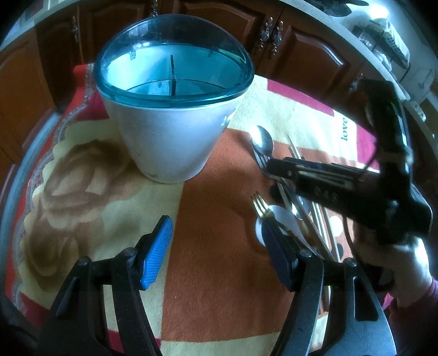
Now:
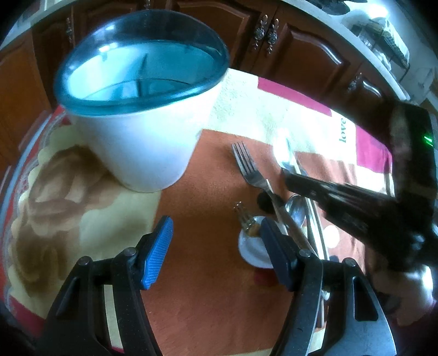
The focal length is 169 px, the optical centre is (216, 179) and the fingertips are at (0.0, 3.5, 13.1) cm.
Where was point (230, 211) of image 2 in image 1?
[247, 200]
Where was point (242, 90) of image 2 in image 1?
[253, 91]
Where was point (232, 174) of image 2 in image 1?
[249, 166]
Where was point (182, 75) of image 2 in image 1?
[206, 77]
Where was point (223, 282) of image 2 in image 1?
[242, 266]
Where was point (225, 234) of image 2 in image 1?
[242, 221]
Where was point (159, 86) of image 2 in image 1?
[183, 86]
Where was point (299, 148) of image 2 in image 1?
[304, 145]
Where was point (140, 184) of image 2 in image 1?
[165, 176]
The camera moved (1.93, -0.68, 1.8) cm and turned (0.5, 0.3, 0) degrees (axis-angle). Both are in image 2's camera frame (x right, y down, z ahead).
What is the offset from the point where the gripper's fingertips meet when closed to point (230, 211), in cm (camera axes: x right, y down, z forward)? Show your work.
Same point in image 1: (247, 200)
Lens distortion: small
With the camera's turn undone = (247, 200) rotated by (-0.5, -0.3, 0) degrees = (246, 201)
Shift in x = 246 - 230 = 16 px
Pixels from centre = 246 - 216 = 30 px
Depth = (focal length * move right - pixels from centre * move ahead) / shift = (169 * 1.93 - 30 * 1.8) / 16 = (326.17 - 54) / 16 = 272.17 / 16 = 17.0 cm
Right of the camera = (x - centre x) * depth / focal length = (230 - 216) * 17.0 / 169 = 1.4 cm
Down from the camera = (y - centre y) * depth / focal length = (211 - 179) * 17.0 / 169 = 3.2 cm
From the fingertips = (right, down, depth) - fingertips = (1.4, 3.2, 17.0) - (0.0, 3.5, 13.1) = (1.4, -0.3, 3.9) cm
Between the fingers? no
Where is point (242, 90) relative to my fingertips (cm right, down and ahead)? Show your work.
Same point in image 1: (253, 91)
Lens distortion: too large to triangulate
Estimated depth: about 22.0 cm
Right of the camera: about 3.7 cm
Down from the camera: about -12.9 cm
From the fingertips = (right, down, depth) - fingertips = (3.7, -12.9, 22.0) - (0.0, 3.5, 13.1) = (3.7, -16.4, 8.9) cm
Between the fingers? no
